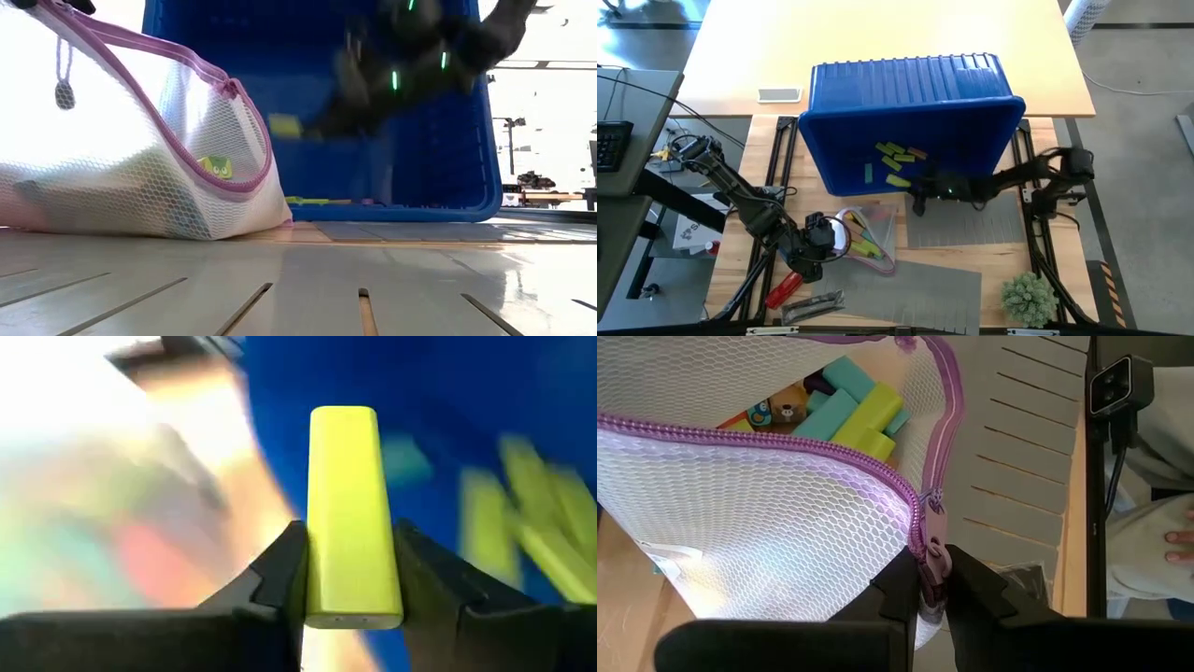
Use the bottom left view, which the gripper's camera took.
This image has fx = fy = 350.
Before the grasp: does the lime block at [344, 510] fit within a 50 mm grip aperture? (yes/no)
yes

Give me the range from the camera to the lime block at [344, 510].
I'd say 9.9 cm.

